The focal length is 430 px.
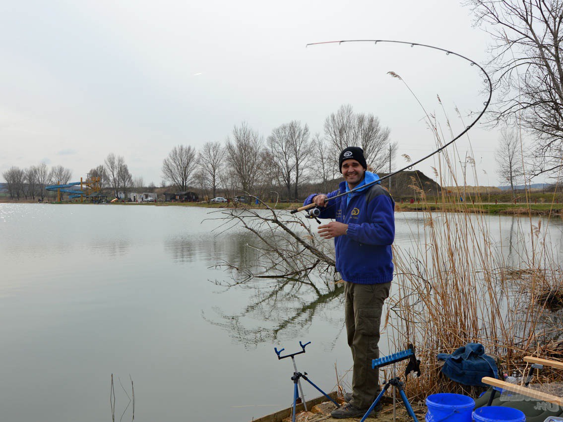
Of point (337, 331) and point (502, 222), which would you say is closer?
point (337, 331)

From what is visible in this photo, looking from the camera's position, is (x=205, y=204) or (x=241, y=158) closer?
(x=241, y=158)

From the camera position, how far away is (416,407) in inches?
110

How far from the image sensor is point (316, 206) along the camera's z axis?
108 inches

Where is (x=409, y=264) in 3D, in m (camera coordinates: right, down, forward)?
(1.17, 0.48, 3.87)

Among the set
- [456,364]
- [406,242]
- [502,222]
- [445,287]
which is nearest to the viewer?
[456,364]

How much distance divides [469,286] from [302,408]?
5.03 feet

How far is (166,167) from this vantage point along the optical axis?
6949 cm

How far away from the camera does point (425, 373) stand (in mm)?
3013

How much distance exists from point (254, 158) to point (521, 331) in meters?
17.6

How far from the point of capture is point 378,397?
2.21 metres

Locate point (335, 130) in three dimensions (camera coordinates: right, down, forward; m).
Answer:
(3.87, -5.81, 30.95)

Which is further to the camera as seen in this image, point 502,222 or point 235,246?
point 502,222

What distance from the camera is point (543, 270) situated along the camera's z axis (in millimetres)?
4631

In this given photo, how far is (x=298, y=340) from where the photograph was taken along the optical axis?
5.26 metres

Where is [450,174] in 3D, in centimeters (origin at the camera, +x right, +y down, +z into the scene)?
(136, -29, 342)

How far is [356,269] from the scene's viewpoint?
246cm

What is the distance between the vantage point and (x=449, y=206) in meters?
3.50

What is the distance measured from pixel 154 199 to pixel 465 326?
254 ft

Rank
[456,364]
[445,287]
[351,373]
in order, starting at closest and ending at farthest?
[456,364], [445,287], [351,373]

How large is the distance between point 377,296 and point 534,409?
2.94ft

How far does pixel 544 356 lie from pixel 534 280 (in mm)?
634

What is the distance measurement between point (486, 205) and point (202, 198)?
59.5 metres
